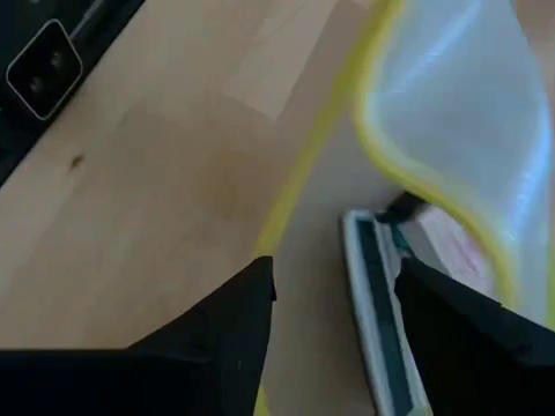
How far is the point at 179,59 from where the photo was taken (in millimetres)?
258

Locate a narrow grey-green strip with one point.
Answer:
(374,324)

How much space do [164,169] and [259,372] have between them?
0.17m

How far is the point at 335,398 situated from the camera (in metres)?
0.22

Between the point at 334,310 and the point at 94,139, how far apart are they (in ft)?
0.59

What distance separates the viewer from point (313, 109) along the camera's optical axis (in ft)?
0.89

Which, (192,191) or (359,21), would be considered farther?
(359,21)

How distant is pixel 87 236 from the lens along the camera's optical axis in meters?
0.21

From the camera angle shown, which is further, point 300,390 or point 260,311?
point 300,390

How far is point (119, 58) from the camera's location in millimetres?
248

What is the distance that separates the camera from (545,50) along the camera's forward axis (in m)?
0.35

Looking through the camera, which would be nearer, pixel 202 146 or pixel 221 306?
pixel 221 306

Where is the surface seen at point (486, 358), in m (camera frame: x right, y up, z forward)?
(0.035, -0.025, 0.061)

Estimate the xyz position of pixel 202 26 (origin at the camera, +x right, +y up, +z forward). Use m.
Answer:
(-0.053, 0.129, 0.269)

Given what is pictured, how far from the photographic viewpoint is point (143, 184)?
0.753 ft

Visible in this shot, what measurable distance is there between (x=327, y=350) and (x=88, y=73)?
0.23m

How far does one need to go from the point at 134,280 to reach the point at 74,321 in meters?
0.04

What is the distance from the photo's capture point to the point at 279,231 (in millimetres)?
240
